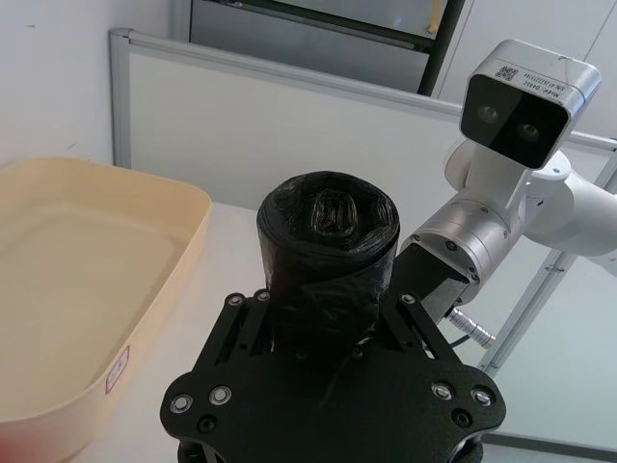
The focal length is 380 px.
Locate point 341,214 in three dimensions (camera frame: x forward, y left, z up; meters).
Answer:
(0.116, -0.010, 0.005)

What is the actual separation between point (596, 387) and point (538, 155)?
48.47 inches

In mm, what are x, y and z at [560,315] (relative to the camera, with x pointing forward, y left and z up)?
(939, -632, -208)

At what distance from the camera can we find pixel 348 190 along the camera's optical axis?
119 mm

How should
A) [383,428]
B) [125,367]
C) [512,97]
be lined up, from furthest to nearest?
1. [125,367]
2. [512,97]
3. [383,428]

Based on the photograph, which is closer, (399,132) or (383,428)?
(383,428)

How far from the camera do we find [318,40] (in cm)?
80.0

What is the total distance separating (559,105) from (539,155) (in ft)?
0.105

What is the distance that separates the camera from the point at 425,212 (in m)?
0.725

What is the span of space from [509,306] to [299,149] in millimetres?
654

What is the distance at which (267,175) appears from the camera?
2.337ft

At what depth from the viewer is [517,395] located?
108.3cm

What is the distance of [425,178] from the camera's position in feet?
2.278

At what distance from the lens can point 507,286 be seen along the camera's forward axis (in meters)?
0.896

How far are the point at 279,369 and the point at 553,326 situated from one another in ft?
3.504

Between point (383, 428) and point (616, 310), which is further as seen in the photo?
point (616, 310)

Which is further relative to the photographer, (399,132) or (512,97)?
(399,132)

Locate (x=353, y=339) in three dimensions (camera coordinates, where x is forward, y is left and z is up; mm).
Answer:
(125, -15, -35)

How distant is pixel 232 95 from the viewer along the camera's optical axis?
646mm

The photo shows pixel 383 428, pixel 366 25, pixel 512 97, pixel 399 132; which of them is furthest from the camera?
pixel 366 25

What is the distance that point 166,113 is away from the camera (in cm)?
66.7

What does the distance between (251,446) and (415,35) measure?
86.5 centimetres

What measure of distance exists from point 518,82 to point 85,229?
0.554m
